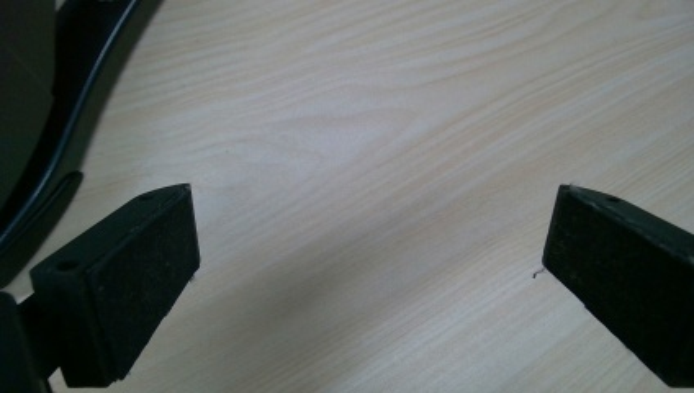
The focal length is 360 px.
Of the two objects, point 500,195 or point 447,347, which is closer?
point 447,347

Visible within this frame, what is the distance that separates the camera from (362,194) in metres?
0.172

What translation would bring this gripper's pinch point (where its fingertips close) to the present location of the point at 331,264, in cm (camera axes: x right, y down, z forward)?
(-1.7, 2.8, 4.7)

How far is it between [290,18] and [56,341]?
0.600ft

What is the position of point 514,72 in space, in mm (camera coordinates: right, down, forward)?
(102, -75, 215)

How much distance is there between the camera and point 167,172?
15.7 cm

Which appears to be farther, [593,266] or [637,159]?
[637,159]

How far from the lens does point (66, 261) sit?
2.26 inches

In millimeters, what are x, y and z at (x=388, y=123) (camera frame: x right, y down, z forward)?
(22, -38, 186)

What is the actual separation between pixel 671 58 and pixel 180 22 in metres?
0.322

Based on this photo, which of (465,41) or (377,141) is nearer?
(377,141)

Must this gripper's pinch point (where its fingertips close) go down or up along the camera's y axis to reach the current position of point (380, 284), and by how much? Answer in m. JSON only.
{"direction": "down", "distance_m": 0.037}

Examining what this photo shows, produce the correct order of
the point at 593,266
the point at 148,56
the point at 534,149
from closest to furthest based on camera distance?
the point at 593,266
the point at 148,56
the point at 534,149

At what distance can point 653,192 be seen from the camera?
209mm

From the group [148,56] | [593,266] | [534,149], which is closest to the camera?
[593,266]

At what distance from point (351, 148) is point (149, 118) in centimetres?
9.4

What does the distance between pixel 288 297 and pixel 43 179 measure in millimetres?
108

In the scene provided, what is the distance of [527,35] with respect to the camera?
0.746 feet

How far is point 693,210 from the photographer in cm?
21.1

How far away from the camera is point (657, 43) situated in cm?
25.1

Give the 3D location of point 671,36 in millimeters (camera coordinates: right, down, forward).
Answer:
(235, -116, 257)

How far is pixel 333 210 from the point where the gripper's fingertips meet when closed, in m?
0.057

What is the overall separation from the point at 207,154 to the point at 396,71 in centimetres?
11.0

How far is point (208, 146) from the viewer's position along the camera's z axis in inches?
6.44

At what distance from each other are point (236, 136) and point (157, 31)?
0.225 feet

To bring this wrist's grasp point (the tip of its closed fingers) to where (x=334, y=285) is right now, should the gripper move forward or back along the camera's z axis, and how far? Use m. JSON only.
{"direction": "forward", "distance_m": 0.045}

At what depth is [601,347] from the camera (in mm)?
172
